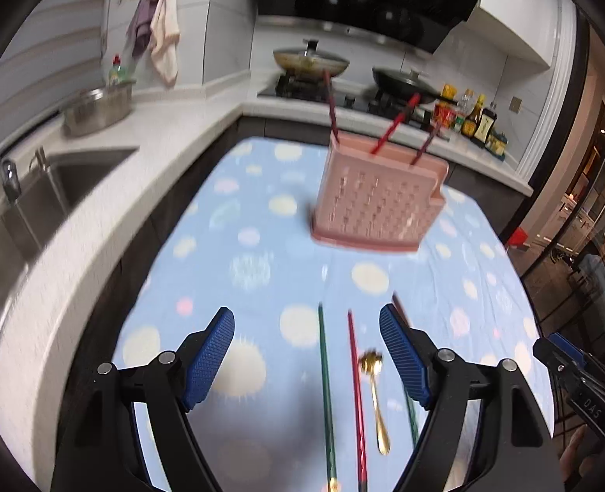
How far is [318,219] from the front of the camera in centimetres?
33.0

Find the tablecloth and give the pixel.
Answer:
(265,232)

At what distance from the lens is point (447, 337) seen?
26.3 centimetres

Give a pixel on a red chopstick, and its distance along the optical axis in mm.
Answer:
[357,396], 204 mm

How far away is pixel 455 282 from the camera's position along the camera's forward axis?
0.332m

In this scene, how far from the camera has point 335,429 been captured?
0.179 meters

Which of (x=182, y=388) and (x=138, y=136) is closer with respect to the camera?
(x=182, y=388)

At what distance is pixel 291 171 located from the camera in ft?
1.528

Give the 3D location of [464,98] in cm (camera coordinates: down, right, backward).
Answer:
(-81.3, 88.9, -90.6)

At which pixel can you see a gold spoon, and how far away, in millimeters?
(377, 396), 206 millimeters

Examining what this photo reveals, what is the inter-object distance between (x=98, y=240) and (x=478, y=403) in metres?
0.511

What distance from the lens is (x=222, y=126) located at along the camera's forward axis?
0.525m

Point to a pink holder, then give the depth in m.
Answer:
(377, 202), 0.292 m

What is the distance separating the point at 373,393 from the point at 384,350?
5.4 centimetres

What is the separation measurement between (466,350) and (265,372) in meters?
0.266

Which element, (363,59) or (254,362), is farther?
(363,59)

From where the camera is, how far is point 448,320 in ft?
0.922

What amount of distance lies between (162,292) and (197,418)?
5.78 inches

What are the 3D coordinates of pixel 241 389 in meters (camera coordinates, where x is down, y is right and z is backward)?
(0.137, -0.059, -0.195)

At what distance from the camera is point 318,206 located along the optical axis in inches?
13.11

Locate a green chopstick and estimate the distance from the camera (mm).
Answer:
(326, 384), 211 mm

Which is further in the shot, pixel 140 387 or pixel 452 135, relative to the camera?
pixel 452 135
